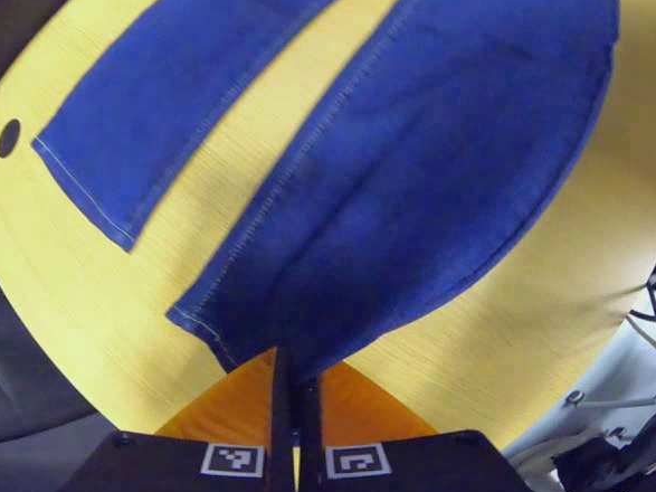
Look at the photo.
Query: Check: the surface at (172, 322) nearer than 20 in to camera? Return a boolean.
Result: True
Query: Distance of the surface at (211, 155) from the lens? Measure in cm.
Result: 23.9 cm.
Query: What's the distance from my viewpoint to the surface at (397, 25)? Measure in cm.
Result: 22.2 cm.
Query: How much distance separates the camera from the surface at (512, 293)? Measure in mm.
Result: 205 mm.
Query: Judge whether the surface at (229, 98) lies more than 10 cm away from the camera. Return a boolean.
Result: True
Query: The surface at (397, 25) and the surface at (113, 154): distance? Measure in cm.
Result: 26.2 cm.
